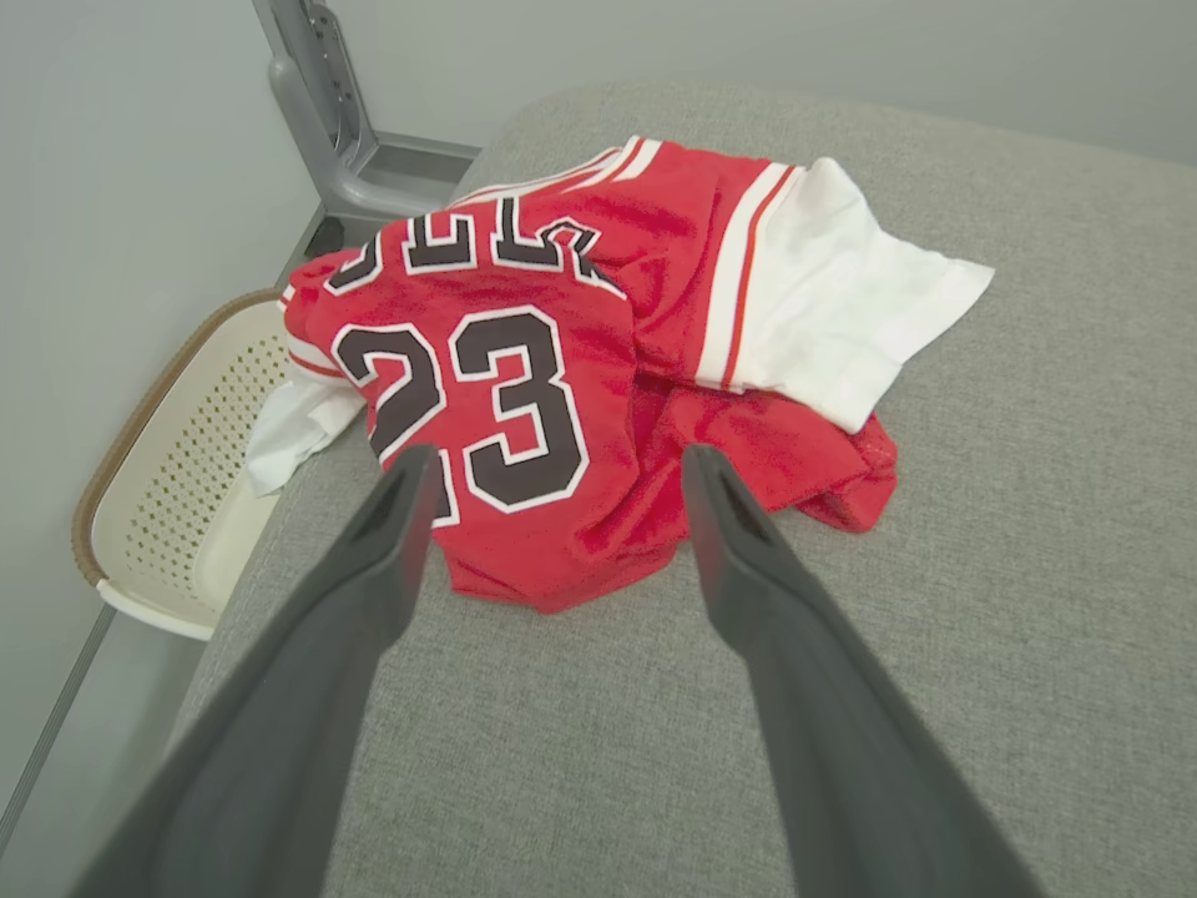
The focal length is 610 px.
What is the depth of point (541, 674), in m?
0.206
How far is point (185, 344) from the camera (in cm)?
55.2
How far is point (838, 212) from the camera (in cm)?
26.7
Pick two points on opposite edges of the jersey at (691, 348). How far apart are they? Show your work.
Physical size ≈ 36.7 cm
Opposite edges: (244, 465), (992, 270)
Size in pixels = √((992 - 244)² + (465 - 270)²) = 773 px
